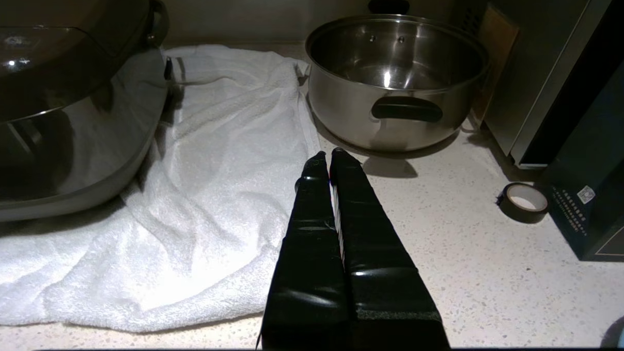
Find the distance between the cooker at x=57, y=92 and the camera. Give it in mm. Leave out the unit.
269
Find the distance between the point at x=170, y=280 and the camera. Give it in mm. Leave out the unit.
324
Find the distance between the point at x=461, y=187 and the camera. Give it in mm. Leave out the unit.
434
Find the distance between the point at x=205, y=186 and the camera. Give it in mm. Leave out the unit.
417
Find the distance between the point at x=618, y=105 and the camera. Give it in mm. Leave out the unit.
322
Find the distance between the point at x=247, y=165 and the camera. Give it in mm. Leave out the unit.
446
